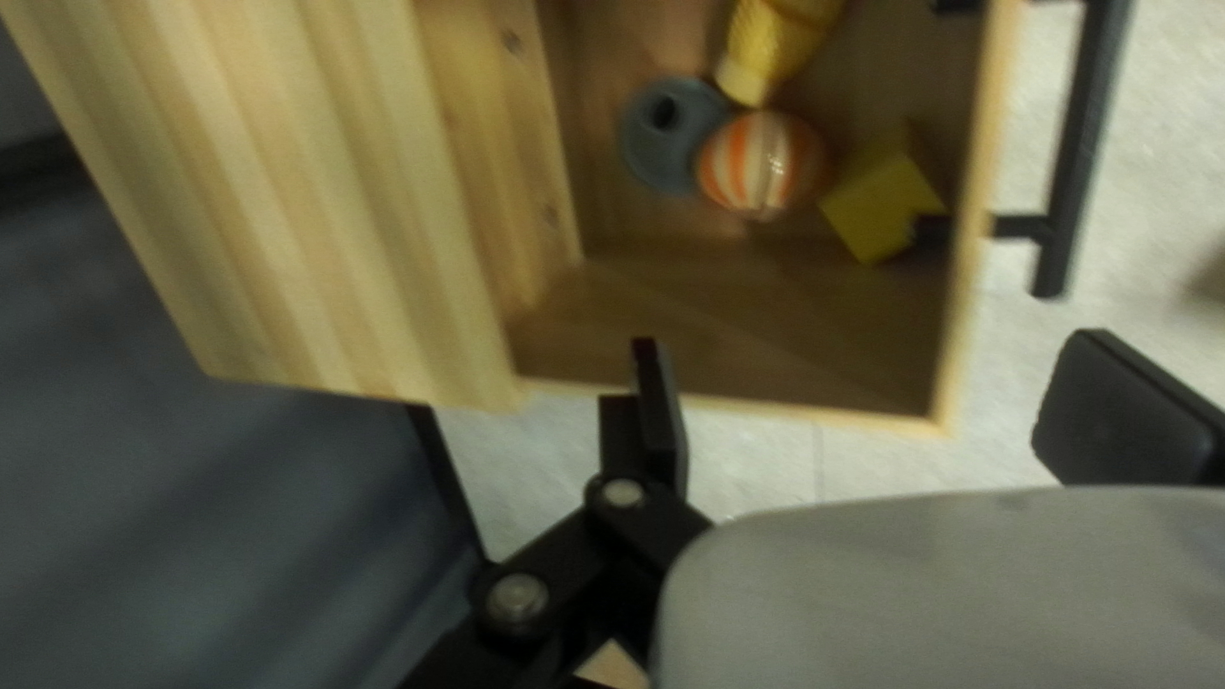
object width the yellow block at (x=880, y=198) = 43 mm
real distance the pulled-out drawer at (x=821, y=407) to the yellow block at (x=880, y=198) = 113 mm
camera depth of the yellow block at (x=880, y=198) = 289 mm
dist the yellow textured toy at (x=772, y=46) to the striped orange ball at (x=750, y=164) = 49 mm
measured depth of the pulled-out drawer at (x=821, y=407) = 226 mm
